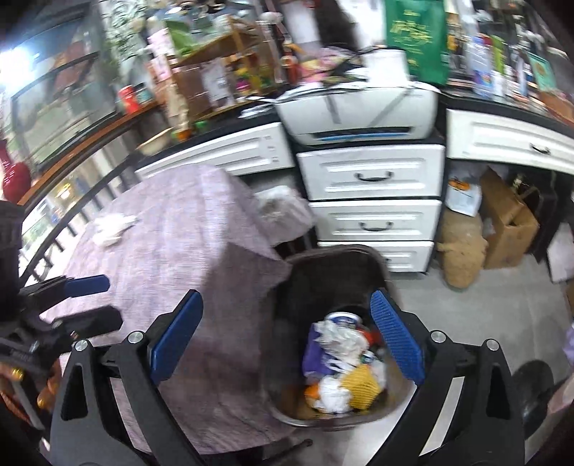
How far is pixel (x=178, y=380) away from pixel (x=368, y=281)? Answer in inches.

14.4 inches.

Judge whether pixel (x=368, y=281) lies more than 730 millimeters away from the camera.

No.

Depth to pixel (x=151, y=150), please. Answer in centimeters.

77.5 centimeters.

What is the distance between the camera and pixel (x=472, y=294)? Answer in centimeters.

67.3 centimeters.

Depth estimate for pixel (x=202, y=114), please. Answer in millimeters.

845 millimeters.

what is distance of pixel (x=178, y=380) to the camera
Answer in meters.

0.149 meters.

